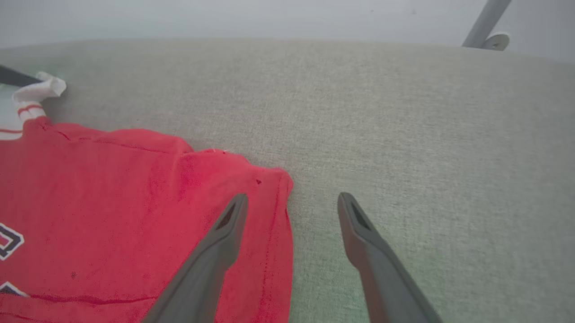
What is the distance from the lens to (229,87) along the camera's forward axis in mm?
234

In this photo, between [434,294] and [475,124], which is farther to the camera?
[475,124]

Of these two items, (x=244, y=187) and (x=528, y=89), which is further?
(x=528, y=89)

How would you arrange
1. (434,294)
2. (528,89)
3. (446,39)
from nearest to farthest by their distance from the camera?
1. (434,294)
2. (528,89)
3. (446,39)

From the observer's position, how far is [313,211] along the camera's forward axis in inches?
6.36

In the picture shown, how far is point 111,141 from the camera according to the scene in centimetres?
19.6

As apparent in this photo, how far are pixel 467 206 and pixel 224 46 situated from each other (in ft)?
0.991

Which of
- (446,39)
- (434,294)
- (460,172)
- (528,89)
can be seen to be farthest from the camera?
(446,39)

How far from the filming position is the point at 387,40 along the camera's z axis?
0.420m

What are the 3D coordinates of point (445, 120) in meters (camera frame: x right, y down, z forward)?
(0.142, -0.036, 0.196)

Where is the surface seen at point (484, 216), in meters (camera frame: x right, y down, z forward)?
(0.142, 0.039, 0.155)

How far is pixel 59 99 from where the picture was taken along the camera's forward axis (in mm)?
261

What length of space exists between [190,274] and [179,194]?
11.1 centimetres

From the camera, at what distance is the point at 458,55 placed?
246 mm

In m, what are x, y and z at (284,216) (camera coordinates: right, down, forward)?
(-0.002, 0.039, 0.153)

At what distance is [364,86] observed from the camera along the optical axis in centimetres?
22.2

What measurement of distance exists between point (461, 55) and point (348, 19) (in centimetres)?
22.3

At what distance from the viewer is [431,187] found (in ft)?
0.545

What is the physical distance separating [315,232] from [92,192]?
7.37 inches

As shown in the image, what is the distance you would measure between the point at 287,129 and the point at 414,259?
13.7cm

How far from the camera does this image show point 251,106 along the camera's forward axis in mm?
217

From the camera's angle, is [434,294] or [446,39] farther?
[446,39]

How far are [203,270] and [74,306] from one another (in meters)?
0.155
